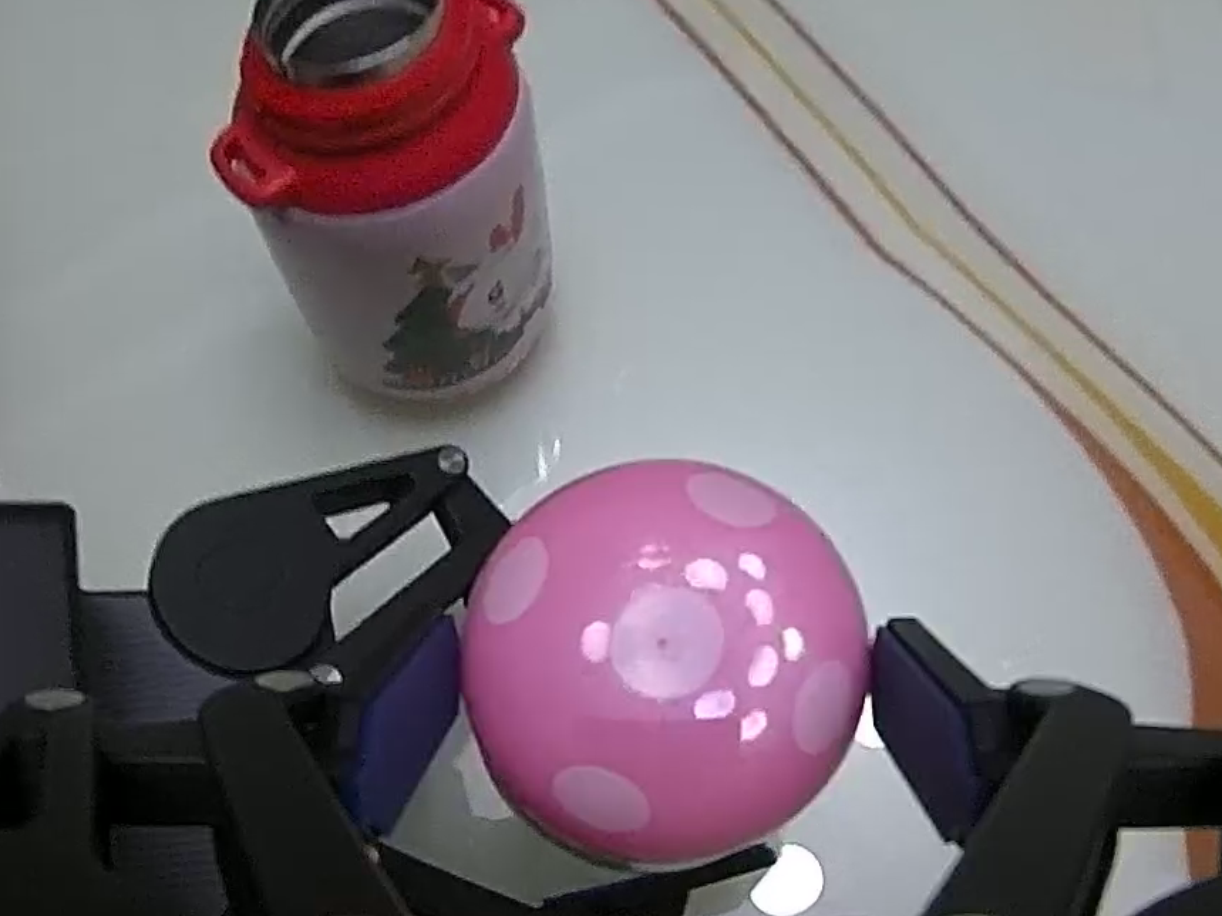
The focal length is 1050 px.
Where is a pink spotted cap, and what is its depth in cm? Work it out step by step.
Pixel: (669, 642)
Edges: (463, 662), (867, 662)
Size in pixels = 867 - 463 = 404 px
True size: about 5.0 cm
Depth = focal length * true size / size in pixels = 1050 * 5.0 / 404 = 13.0 cm
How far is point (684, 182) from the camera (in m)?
0.372
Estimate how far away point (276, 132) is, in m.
0.223
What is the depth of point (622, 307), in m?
0.350
